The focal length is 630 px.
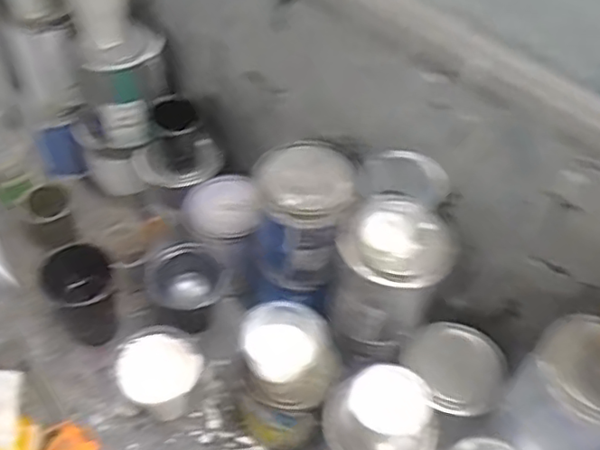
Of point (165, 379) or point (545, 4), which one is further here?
point (165, 379)

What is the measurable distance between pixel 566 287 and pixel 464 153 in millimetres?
171

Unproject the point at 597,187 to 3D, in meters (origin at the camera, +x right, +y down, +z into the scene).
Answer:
(0.249, -0.031, 0.530)

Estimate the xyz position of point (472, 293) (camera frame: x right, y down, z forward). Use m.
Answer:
(0.200, 0.080, 0.732)

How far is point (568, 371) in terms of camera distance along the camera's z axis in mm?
546

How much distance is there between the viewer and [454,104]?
595 millimetres

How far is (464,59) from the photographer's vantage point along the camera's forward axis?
499 mm

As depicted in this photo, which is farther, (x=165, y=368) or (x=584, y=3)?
(x=165, y=368)

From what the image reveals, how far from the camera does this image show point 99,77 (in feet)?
2.539

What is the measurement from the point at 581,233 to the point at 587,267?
0.038 m

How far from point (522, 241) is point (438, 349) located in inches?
6.21

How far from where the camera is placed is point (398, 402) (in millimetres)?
578

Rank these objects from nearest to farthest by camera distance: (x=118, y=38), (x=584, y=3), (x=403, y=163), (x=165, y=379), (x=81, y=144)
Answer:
1. (x=584, y=3)
2. (x=403, y=163)
3. (x=165, y=379)
4. (x=118, y=38)
5. (x=81, y=144)

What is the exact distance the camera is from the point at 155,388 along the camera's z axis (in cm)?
67.9

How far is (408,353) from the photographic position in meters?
0.700

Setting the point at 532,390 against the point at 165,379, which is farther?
the point at 165,379

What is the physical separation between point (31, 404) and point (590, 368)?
0.626m

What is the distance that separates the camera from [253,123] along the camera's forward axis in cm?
79.3

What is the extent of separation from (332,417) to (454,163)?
288 millimetres

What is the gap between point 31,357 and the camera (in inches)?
31.40

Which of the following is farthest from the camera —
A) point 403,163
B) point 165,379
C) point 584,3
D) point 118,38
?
point 118,38

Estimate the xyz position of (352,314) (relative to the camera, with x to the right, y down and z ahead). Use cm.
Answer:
(5.6, 9.6, 66.7)

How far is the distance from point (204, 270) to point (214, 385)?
147mm
